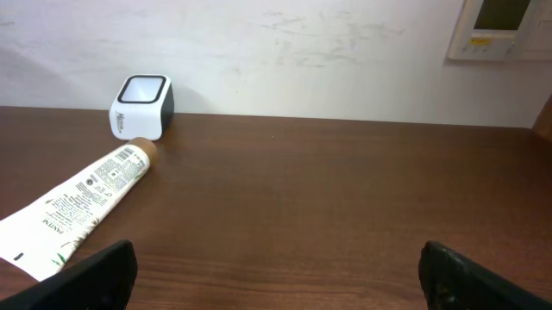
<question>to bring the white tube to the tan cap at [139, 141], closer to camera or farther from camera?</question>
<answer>farther</answer>
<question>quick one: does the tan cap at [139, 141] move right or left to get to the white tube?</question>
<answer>left</answer>
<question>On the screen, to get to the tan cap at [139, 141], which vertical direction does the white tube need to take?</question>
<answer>up</answer>
